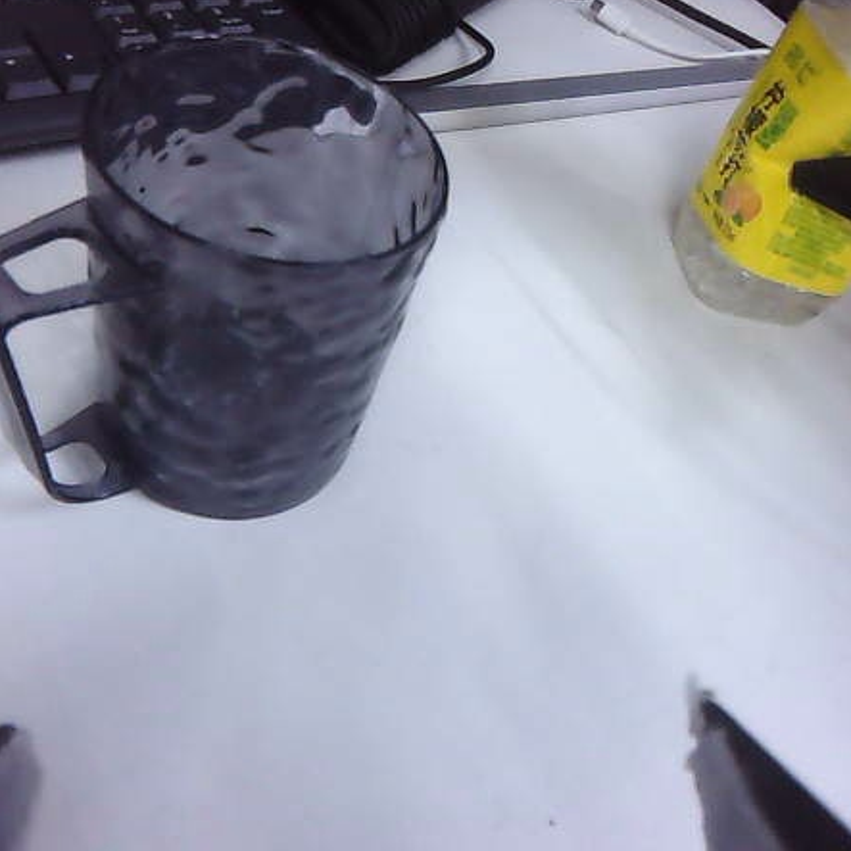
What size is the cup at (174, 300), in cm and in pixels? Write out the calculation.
Physical span ≈ 12.1 cm
Edges: (93, 498), (280, 44)
Span in the image = sqrt((280 - 93)^2 + (498 - 44)^2) = 491 px
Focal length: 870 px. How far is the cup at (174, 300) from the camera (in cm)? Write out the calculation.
Depth = focal length * physical span / span in the image = 870 * 12.1 / 491 = 21.4 cm
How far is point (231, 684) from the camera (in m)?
0.205
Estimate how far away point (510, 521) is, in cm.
25.6
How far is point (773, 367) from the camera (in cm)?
33.4
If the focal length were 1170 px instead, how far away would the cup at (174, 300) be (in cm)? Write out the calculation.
Depth = focal length * physical span / span in the image = 1170 * 12.1 / 491 = 28.8 cm
